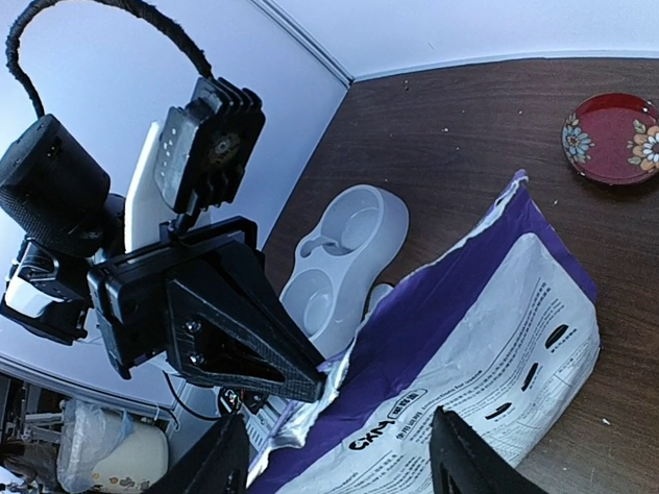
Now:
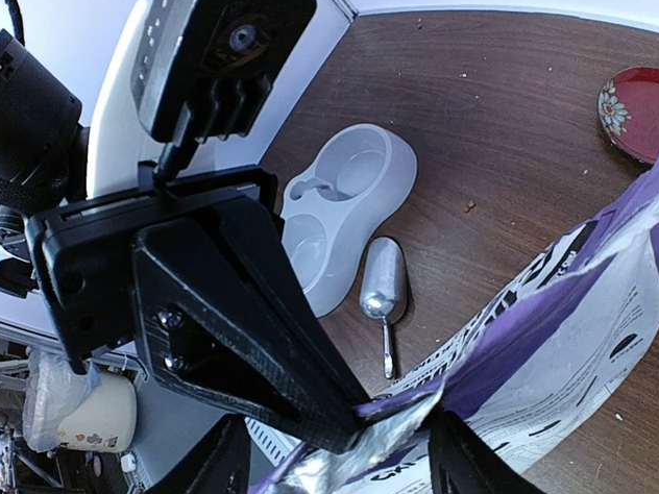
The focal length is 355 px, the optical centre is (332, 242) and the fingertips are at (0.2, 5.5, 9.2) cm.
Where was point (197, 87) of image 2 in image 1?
[199, 179]
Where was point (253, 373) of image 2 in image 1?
[251, 357]
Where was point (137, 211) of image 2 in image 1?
[165, 257]
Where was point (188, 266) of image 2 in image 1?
[205, 288]
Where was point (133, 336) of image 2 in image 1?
[165, 345]
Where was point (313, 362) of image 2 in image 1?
[288, 341]
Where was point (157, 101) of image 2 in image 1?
[176, 191]
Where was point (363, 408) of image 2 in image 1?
[321, 365]
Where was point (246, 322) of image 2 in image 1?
[244, 319]
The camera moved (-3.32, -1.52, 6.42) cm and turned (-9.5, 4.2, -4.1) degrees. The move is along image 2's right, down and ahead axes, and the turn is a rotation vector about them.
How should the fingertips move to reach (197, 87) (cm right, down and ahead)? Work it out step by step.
In image 1: (199, 179)
Lens distortion: too large to triangulate
Depth by eye: about 7.7 cm
Right of the camera: about -3.3 cm
Down from the camera: about -3.8 cm
Offset = (right, down, depth) - fingertips = (-3.3, -3.8, 7.7) - (0.2, 5.5, 9.2) = (-3.5, -9.3, -1.5) cm
Would closing now pinch that exact spot? no
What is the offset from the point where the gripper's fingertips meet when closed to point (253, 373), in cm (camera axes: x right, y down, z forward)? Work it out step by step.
In image 1: (251, 357)
Lens distortion: small
With the camera's turn undone = (251, 357) rotated by (9.5, -4.2, 4.1) degrees = (221, 290)
Parallax in y = 290 - 373 = -83 px
Pixels from centre = 290 - 242 = 48 px
Depth = (focal length * move down - pixels from centre * move ahead) / parallax = (355 * (-1.52) - 48 * 6.42) / (-83) = (-539.6 - 308.16) / (-83) = -847.76 / (-83) = 10.2 cm
Right of the camera: about -2.4 cm
Down from the camera: about 4.0 cm
Offset = (right, down, depth) - fingertips = (-2.4, 4.0, 10.2) - (0.2, 5.5, 9.2) = (-2.6, -1.5, 1.0) cm
Would closing now pinch that exact spot? maybe
